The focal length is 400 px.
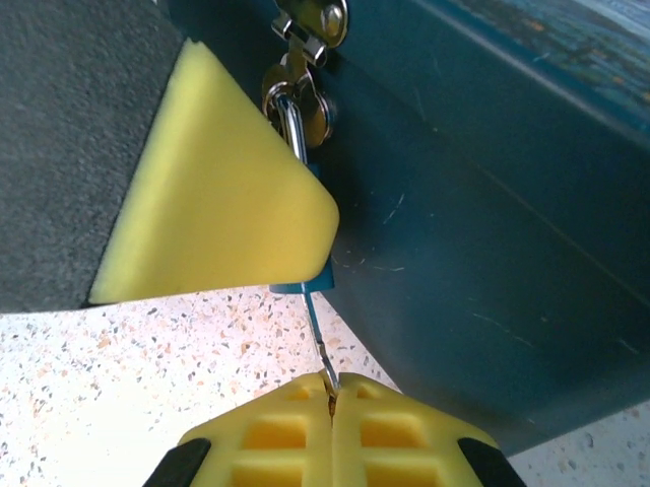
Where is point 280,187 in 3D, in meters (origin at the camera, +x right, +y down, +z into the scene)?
(-0.007, -0.010, 0.063)

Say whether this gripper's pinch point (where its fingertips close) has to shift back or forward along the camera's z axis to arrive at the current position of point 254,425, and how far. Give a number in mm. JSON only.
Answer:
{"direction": "back", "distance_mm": 22}

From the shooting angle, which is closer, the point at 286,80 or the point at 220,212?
the point at 220,212

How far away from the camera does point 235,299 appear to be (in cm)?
17.5

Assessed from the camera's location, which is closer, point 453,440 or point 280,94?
point 453,440

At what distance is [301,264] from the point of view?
7.2cm

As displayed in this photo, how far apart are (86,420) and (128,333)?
37 millimetres

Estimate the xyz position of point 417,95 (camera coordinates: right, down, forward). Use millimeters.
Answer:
(14, -23, 61)

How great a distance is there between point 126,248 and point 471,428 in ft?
0.197

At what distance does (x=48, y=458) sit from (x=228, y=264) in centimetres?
15.9

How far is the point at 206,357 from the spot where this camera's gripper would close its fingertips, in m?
0.090

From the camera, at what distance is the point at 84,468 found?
154mm

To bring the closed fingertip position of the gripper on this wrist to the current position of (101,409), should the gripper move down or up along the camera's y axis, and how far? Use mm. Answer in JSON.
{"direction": "down", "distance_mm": 32}

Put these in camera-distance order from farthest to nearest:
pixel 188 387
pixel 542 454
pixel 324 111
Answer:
pixel 188 387
pixel 542 454
pixel 324 111

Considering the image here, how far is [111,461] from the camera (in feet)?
0.506

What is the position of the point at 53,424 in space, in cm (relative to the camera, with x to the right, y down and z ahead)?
(-11.3, 7.3, 16.2)

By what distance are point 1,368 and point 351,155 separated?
0.617 feet

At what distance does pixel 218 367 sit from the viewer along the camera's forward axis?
164 mm

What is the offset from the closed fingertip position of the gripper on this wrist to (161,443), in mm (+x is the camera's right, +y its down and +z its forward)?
(-66, 43, 62)

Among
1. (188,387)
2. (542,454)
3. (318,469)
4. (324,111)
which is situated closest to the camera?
(318,469)

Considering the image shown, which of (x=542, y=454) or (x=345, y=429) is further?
(x=542, y=454)

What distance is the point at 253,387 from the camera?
0.159 m

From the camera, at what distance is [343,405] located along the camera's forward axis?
74 mm

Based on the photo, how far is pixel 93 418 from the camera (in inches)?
6.35

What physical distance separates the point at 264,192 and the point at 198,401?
0.128m

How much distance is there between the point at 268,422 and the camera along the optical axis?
0.237ft

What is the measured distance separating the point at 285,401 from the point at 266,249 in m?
0.032
